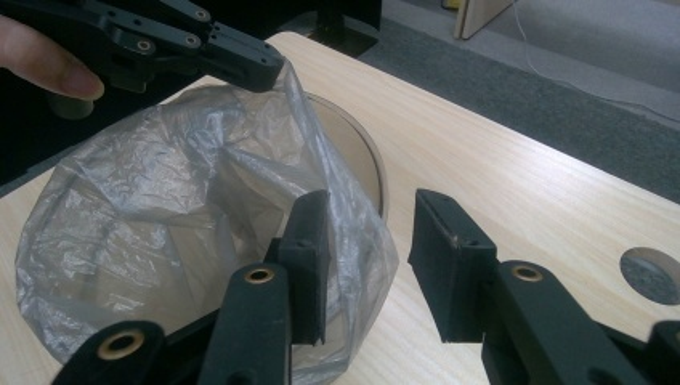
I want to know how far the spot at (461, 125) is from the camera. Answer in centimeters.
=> roughly 40.1 centimeters
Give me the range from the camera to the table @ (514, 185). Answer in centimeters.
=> roughly 34.5 centimeters
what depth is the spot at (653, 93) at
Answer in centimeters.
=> roughly 132.3 centimeters
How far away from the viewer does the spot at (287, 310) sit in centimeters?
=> roughly 6.0 centimeters
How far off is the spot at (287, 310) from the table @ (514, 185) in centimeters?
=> roughly 34.0 centimeters
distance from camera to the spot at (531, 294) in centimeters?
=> roughly 6.2 centimeters
